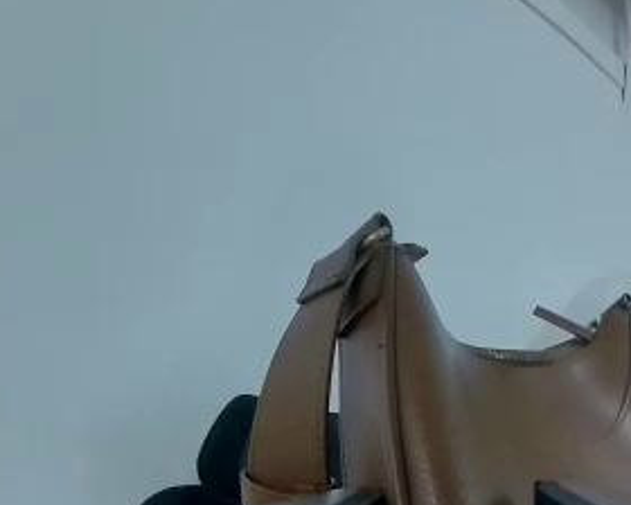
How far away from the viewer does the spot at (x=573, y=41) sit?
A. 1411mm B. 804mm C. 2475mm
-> B.
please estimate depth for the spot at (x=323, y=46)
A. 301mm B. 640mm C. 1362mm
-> B.
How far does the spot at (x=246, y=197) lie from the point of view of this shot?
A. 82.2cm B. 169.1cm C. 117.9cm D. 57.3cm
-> D.
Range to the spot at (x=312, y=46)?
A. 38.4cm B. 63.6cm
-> B.
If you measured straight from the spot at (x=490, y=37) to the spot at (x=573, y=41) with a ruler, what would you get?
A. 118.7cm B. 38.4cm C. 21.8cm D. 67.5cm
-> B.
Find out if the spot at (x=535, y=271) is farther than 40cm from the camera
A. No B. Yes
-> B.
